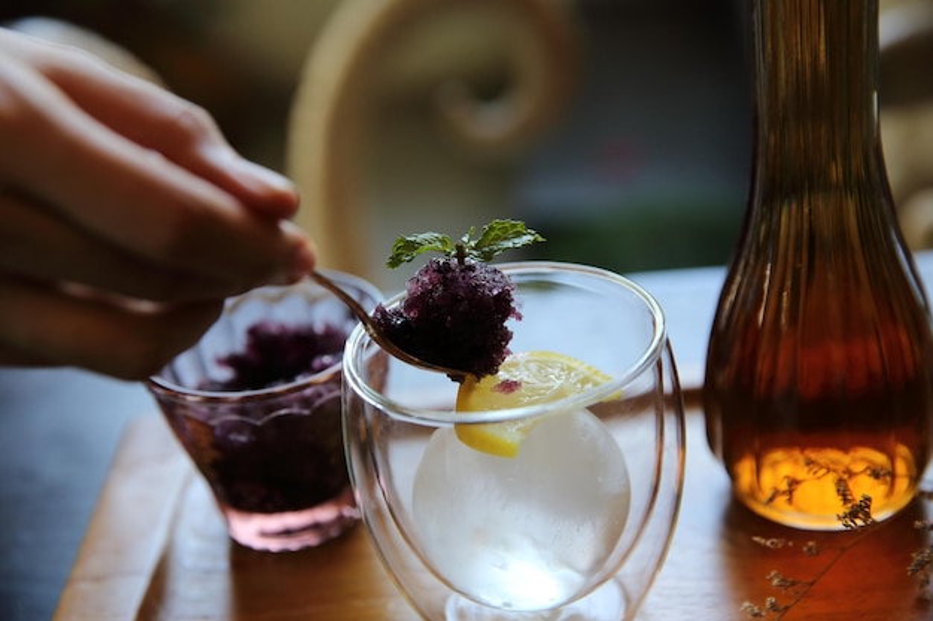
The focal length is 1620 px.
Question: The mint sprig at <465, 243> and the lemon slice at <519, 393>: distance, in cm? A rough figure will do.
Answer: 4 centimetres.

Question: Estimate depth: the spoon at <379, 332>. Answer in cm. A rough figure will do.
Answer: 43 centimetres.

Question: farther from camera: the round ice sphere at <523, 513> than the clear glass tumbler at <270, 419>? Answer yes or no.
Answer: No.

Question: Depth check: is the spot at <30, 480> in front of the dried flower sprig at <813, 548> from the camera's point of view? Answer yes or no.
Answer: No.

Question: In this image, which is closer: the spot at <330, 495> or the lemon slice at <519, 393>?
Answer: The lemon slice at <519, 393>.

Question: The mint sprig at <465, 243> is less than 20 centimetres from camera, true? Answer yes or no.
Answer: No.

